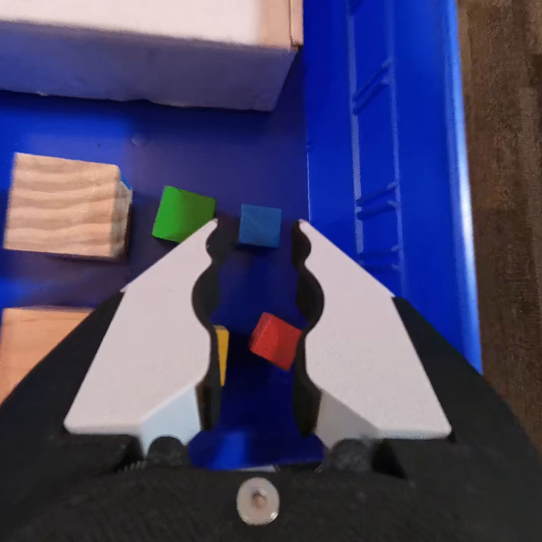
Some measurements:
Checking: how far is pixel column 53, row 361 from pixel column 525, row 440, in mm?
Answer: approx 90 mm
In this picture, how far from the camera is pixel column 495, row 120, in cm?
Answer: It's about 109.5 cm away.
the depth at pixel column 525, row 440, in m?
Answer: It's roughly 0.065 m from the lens.
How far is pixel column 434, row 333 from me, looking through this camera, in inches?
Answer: Roughly 3.3 in.
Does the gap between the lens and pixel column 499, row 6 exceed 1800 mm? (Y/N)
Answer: N
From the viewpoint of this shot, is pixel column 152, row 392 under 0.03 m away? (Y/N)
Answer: N
